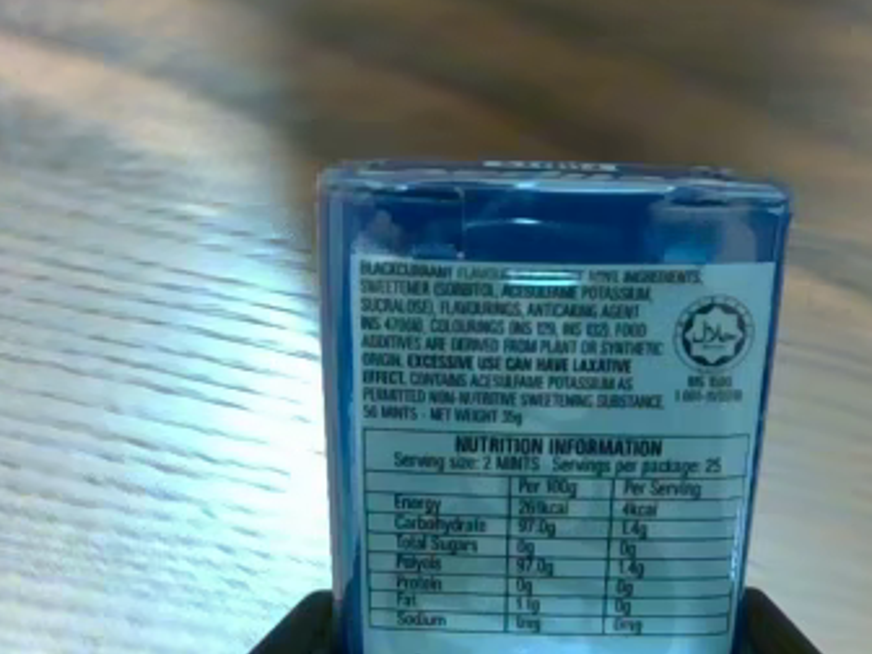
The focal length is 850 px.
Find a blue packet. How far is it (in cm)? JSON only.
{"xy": [551, 289], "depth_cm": 6.8}
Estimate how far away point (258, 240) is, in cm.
11.5
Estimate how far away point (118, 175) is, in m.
0.111
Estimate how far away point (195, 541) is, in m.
0.133
